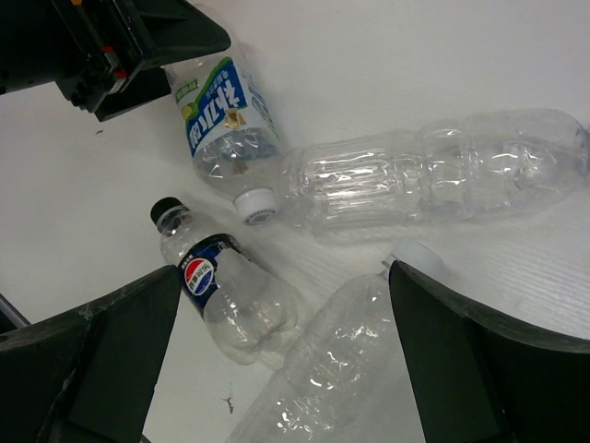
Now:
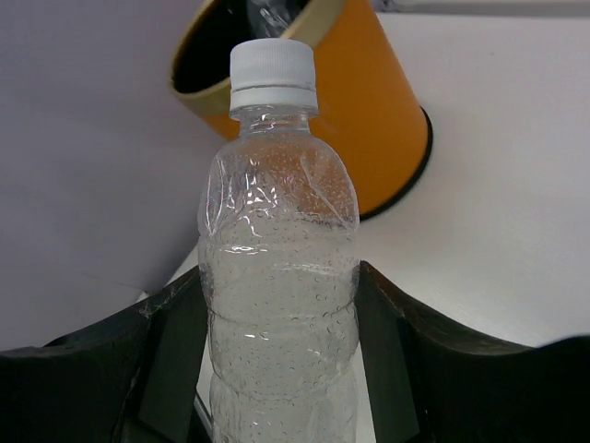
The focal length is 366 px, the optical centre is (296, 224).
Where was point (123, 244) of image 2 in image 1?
out of view
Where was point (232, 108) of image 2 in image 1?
moved
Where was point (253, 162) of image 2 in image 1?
moved
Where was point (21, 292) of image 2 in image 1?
out of view
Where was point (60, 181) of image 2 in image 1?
out of view
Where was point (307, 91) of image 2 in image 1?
moved
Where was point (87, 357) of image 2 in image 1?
on the gripper
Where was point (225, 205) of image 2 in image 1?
moved
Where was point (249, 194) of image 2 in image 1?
moved
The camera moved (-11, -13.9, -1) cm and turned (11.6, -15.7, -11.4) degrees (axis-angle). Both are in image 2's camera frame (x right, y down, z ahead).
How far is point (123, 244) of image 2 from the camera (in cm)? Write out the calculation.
Match in image 1: out of view, so can't triangulate
Depth by eye: about 63.1 cm
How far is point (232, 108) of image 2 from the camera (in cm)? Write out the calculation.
Match in image 1: it moved, so can't triangulate
Depth by eye: about 12.3 cm
